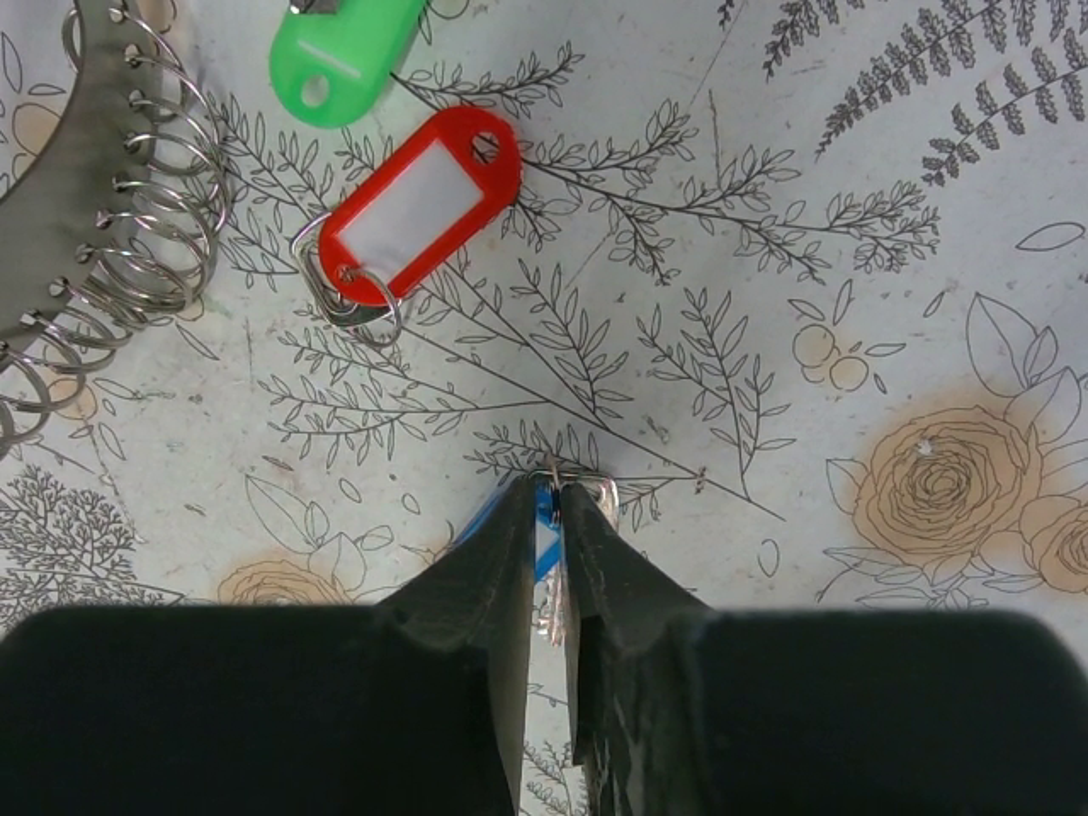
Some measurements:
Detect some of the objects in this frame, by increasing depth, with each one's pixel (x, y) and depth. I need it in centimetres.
- green key tag: [327, 70]; 12.0 cm
- red key tag: [458, 172]; 13.1 cm
- metal ring with hooks: [351, 317]; 14.7 cm

